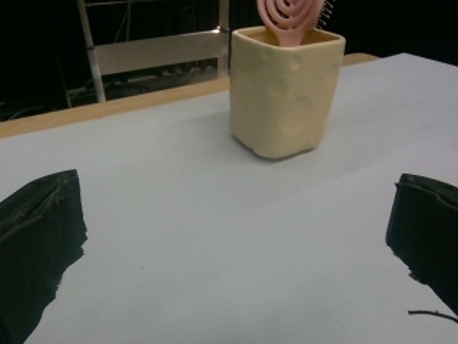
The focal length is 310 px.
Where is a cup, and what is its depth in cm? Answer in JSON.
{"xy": [285, 89], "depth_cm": 26.5}
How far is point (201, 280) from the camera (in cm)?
20.5
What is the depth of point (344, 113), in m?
0.40
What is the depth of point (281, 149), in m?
0.30
